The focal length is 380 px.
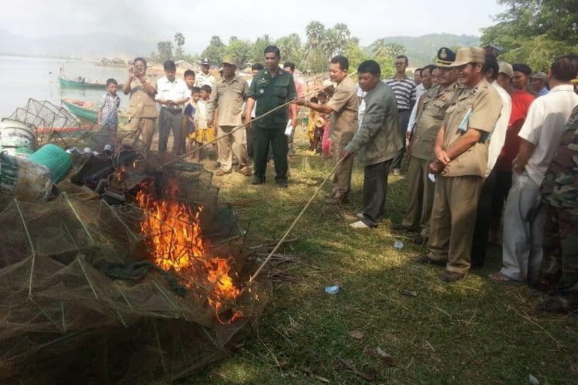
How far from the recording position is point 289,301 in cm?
358

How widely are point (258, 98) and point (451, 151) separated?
13.4 feet

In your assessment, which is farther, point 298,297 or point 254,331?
point 298,297

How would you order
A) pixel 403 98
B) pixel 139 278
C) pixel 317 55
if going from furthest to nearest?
pixel 317 55 > pixel 403 98 > pixel 139 278

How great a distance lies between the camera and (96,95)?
37.3 meters

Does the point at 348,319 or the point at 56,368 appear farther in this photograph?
the point at 348,319

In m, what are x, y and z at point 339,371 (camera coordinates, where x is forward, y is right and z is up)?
(2.76, 0.37, -1.30)

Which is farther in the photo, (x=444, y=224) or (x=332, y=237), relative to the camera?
(x=332, y=237)

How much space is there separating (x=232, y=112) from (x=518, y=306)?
5.83m

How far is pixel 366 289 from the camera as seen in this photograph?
152 inches

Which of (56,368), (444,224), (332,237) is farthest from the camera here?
(332,237)

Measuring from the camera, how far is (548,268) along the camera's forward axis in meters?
3.80

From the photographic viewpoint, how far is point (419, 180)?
5180 millimetres

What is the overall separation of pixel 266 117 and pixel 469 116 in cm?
391

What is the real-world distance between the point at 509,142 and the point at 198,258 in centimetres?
389

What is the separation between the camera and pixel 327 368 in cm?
278

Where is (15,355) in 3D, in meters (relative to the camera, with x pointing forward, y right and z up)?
(2.07, -1.48, -0.88)

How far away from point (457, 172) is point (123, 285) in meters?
3.24

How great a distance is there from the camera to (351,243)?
495cm

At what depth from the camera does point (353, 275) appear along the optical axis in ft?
13.6

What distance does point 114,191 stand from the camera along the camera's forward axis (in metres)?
4.04

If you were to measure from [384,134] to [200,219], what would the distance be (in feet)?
9.26

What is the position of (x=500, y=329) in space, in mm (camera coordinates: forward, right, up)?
(3324, 1846, -1197)
